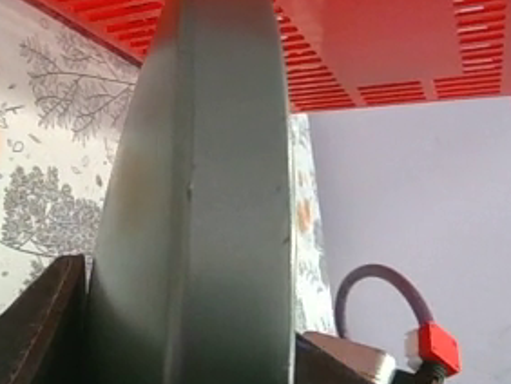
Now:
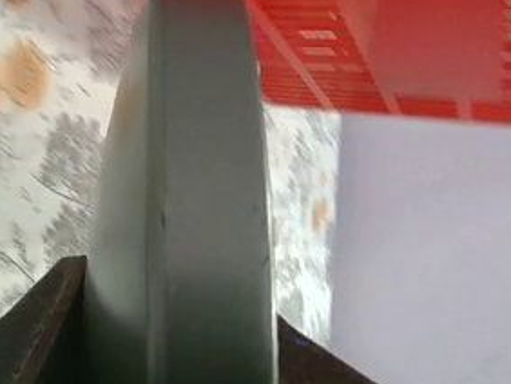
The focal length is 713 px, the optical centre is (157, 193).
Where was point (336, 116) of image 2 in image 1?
[303, 116]
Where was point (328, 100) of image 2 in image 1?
[291, 102]
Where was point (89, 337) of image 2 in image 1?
on the gripper
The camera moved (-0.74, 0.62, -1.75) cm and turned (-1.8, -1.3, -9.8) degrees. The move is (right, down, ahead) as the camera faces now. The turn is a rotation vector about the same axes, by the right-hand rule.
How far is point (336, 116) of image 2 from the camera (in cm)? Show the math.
In image 1: (303, 116)
Lens distortion: small
Without the rotation = (303, 116) rotated by (1.8, 1.3, 9.8) degrees = (333, 121)
Shift in y = 121 - 116 = 5 px, too small to triangulate
Estimated depth ≈ 92.5 cm
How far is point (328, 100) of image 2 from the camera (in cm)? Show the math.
In image 1: (291, 102)
Lens distortion: small
Without the rotation = (291, 102) rotated by (1.8, 1.3, 9.8) degrees = (324, 105)
Shift in y = 105 - 100 = 5 px, too small to triangulate
Estimated depth ≈ 54.0 cm
